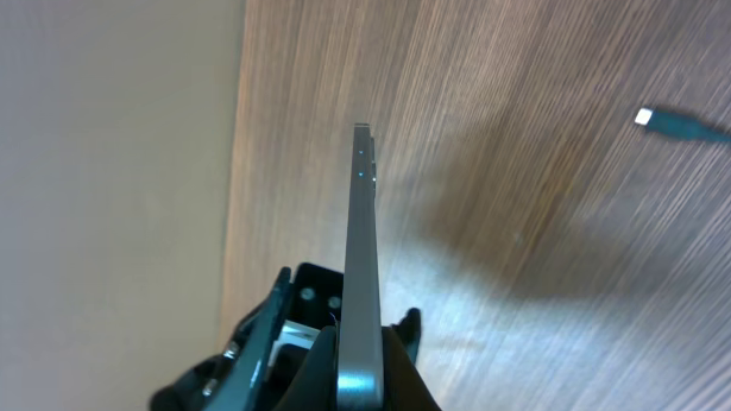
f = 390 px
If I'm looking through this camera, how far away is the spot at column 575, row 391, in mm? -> 298
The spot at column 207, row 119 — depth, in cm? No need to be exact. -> 48
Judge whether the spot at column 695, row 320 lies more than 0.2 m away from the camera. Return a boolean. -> true
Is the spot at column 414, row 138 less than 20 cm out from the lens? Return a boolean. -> false
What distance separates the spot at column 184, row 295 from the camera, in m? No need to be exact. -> 0.58
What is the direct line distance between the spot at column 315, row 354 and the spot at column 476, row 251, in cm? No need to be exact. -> 27
